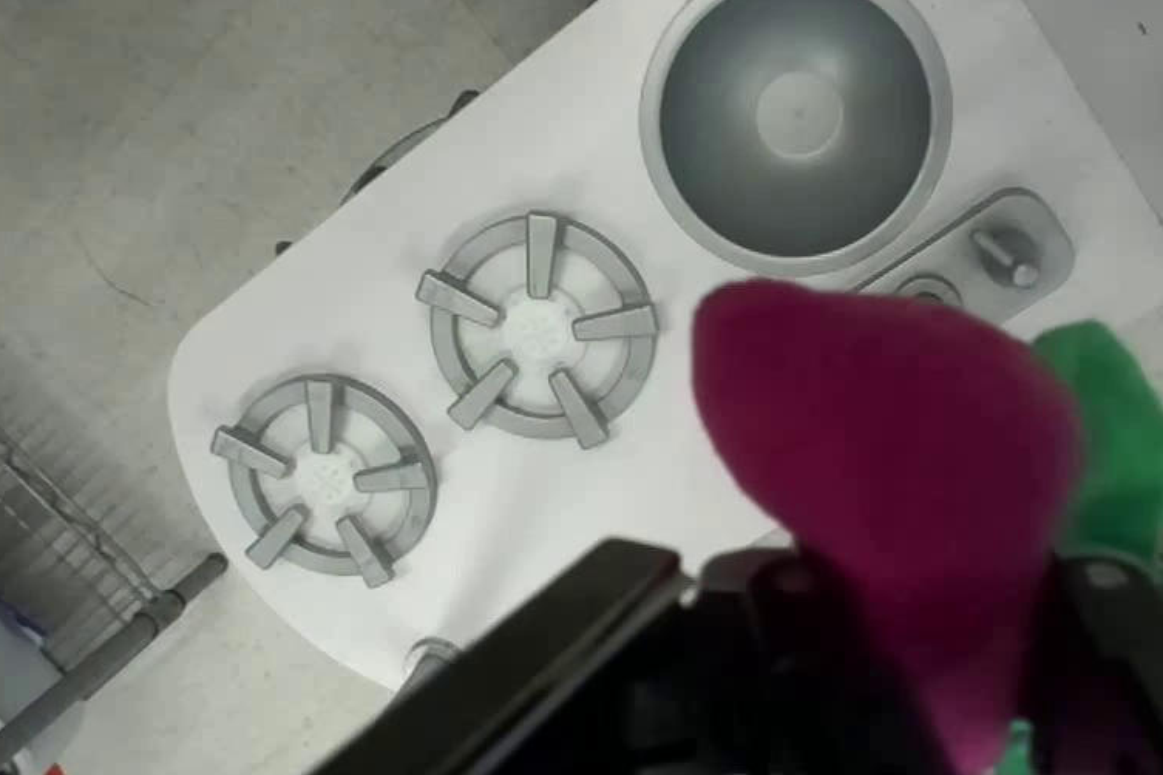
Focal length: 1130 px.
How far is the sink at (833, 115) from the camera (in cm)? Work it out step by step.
Actual size ≈ 16.1 cm
Edge pixels: (643, 115), (950, 115)
Size in pixels = 950 - 643 = 307 px
Depth = focal length · actual size / size in pixels = 1130 · 16.1 / 307 = 59.3 cm
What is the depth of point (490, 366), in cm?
65.6
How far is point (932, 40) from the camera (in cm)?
57.3
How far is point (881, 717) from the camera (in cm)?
9.6
